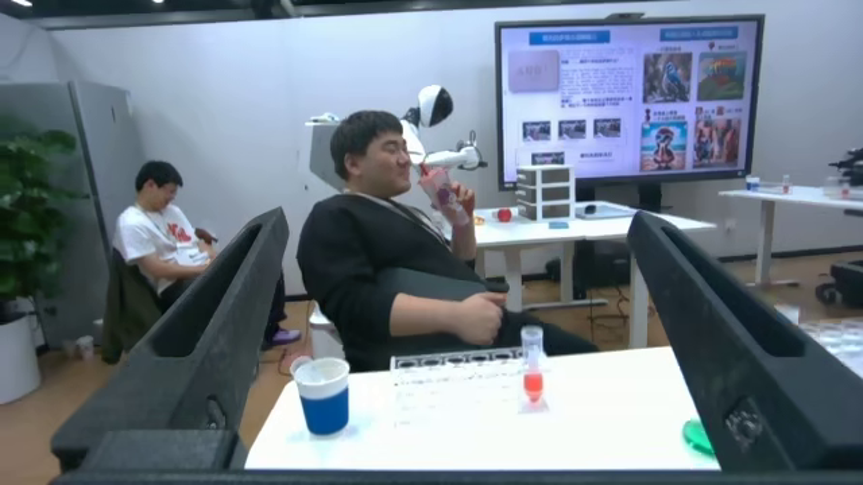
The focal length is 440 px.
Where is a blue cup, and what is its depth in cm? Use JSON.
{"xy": [318, 375], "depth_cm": 61.3}
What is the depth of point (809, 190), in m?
2.692
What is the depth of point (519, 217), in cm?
241.5
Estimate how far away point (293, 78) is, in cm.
330.4
